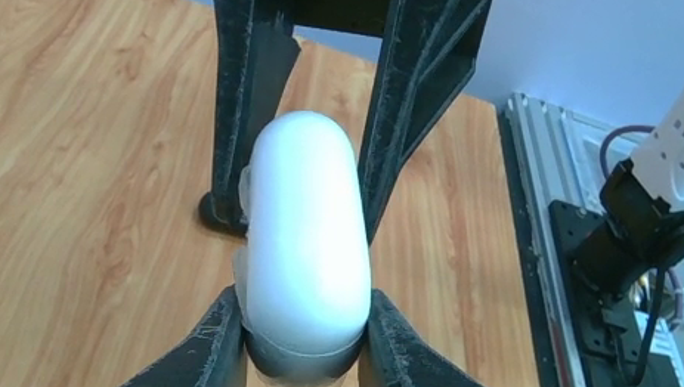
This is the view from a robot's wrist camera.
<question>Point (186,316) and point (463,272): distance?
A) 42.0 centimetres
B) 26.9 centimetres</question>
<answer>B) 26.9 centimetres</answer>
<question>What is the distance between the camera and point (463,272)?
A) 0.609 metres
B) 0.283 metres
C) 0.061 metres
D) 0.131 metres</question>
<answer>A) 0.609 metres</answer>
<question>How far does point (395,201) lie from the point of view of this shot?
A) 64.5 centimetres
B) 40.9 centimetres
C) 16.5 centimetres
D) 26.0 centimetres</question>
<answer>A) 64.5 centimetres</answer>
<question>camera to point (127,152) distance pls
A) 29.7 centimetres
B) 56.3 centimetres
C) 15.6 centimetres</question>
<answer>B) 56.3 centimetres</answer>
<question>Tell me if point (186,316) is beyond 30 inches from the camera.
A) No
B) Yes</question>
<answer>A) No</answer>
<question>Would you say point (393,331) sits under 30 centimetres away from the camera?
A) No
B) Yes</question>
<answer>B) Yes</answer>
